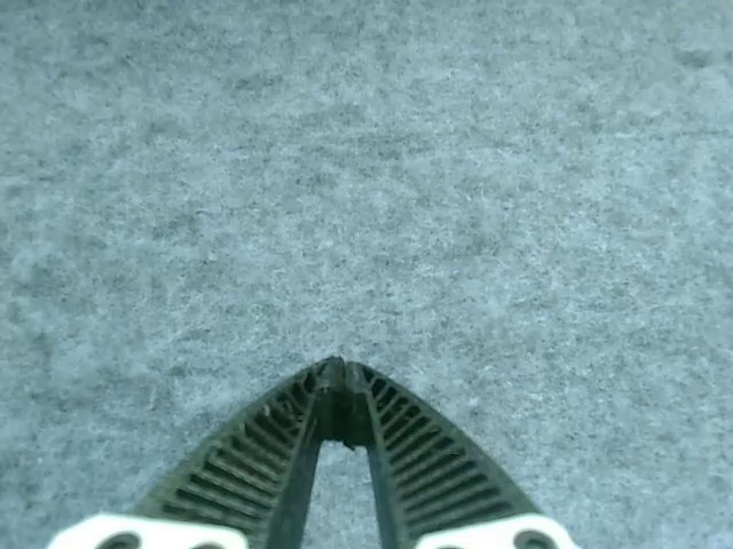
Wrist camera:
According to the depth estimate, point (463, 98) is 197 mm from the camera.
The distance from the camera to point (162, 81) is 191 mm.
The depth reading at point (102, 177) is 176 mm.
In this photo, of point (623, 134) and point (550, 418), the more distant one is point (623, 134).
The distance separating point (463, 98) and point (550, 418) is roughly 119 mm.
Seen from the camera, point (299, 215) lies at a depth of 175 mm.
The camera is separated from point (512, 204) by 181 mm.
